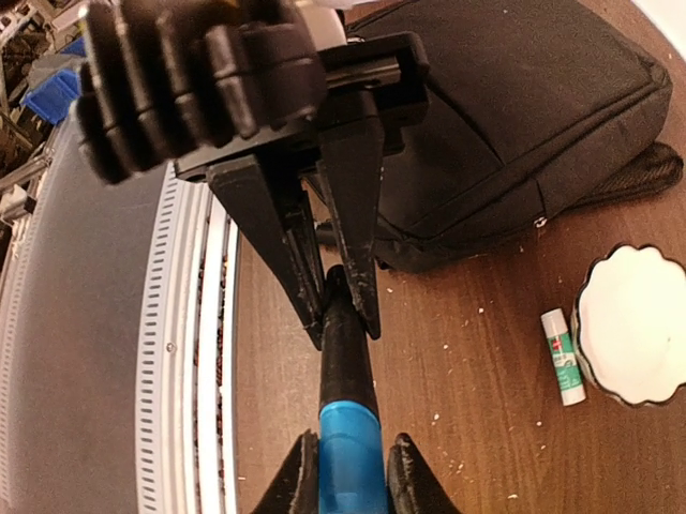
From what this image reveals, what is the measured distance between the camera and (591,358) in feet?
0.749

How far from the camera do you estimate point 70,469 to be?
317mm

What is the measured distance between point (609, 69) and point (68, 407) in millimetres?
748

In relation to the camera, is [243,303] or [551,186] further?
[243,303]

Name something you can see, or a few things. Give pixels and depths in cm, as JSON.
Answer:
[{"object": "glue stick", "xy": [563, 357], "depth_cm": 25.6}, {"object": "scalloped white bowl", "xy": [635, 321], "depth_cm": 23.0}]

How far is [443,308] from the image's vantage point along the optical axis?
31.3 cm

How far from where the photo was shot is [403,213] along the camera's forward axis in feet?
0.832

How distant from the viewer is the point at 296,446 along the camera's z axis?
0.082 meters

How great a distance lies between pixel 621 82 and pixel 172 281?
0.530 metres

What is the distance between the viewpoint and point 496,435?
0.261 metres

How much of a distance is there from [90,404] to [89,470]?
8.7 centimetres

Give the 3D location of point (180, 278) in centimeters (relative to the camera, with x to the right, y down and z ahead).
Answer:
(-19.1, 2.7, 38.3)

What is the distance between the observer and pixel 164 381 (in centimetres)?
33.9

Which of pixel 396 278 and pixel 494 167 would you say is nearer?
pixel 494 167

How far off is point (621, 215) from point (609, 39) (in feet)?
0.647

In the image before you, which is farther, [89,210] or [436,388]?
[89,210]

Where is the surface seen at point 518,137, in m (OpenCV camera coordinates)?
(0.132, -0.091, 0.252)

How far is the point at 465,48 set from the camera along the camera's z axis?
29.2cm
